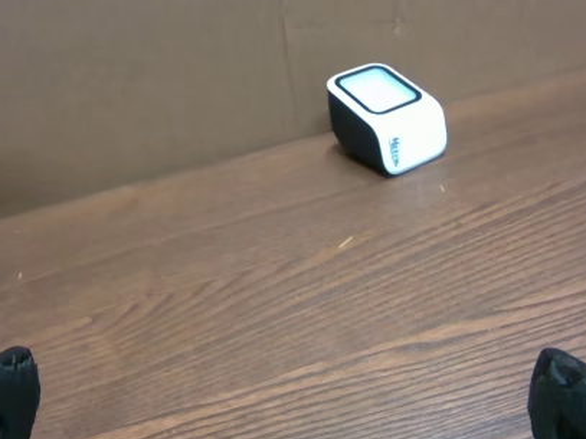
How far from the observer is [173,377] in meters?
0.320

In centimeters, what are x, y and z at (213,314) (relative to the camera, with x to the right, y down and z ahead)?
(-6.2, 7.4, 36.7)

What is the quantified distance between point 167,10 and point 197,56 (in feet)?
0.202

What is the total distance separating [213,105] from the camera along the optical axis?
23.64 inches

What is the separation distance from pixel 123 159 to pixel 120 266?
0.697 ft

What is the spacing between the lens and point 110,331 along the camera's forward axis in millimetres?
371

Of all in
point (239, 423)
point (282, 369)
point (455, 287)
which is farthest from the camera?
point (455, 287)

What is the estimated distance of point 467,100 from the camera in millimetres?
659

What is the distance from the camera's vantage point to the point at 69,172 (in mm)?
601

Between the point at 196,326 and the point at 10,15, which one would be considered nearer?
the point at 196,326

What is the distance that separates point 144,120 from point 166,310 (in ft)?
0.989

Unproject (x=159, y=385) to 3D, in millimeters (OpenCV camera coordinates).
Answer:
(-91, 112, 316)

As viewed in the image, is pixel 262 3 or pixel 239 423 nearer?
pixel 239 423

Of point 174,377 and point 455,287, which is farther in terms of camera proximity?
point 455,287

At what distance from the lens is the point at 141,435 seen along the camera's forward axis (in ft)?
0.936

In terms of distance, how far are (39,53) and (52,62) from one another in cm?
1.6

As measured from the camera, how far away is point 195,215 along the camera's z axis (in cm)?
50.9

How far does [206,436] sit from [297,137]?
1.462ft

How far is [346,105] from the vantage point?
50.6 centimetres

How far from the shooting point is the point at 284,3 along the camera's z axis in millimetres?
557

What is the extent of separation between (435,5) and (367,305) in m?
0.442

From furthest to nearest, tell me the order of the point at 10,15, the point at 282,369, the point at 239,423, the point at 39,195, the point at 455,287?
the point at 39,195
the point at 10,15
the point at 455,287
the point at 282,369
the point at 239,423

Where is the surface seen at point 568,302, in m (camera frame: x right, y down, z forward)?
(0.185, 0.056, 0.320)
